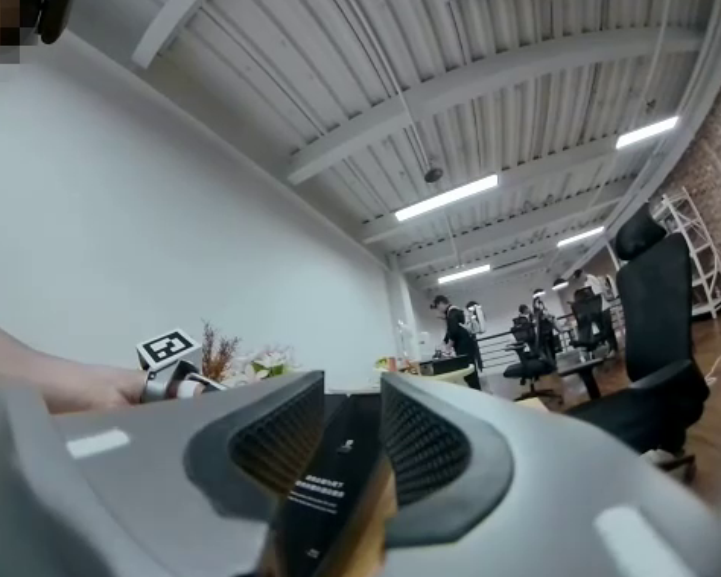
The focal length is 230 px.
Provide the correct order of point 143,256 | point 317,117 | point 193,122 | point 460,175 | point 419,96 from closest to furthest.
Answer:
point 143,256 < point 193,122 < point 419,96 < point 317,117 < point 460,175

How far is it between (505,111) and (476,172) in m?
0.944

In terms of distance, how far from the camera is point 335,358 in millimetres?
2428

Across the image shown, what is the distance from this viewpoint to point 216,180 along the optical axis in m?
1.473

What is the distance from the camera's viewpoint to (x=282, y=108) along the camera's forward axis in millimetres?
1618

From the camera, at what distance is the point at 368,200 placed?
9.974 feet

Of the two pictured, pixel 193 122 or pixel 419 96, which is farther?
pixel 419 96

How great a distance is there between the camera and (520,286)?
473.9cm

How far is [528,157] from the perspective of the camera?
2347 millimetres

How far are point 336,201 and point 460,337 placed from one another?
7.882 feet

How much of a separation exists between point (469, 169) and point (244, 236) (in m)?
2.763

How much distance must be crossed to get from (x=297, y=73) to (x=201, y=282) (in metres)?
1.760

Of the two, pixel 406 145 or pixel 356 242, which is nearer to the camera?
pixel 406 145

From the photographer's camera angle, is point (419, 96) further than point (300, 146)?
No

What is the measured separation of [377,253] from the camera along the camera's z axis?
4.107 meters

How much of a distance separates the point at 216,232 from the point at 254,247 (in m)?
0.352

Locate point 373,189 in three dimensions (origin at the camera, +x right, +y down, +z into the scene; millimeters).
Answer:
(177, -1292, 2837)

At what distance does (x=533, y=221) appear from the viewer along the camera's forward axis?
3.509m

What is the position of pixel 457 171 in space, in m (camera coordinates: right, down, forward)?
(1.264, -1.482, 2.614)

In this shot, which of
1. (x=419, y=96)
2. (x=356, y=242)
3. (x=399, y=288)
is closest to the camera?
(x=419, y=96)

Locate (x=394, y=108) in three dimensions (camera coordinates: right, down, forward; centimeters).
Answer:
(30.2, -149.5, 158.2)

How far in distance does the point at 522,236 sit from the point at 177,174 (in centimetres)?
572.2

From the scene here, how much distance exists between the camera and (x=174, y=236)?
1.157 m
